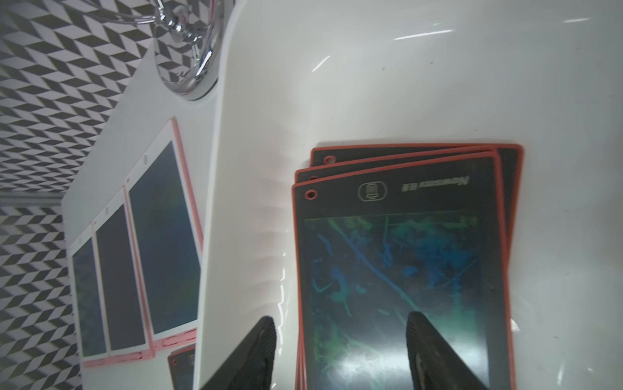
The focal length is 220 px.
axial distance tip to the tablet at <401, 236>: 0.049m
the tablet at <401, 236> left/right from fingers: 0.050m to the right
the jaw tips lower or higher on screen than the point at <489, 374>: higher
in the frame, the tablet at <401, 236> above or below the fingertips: above
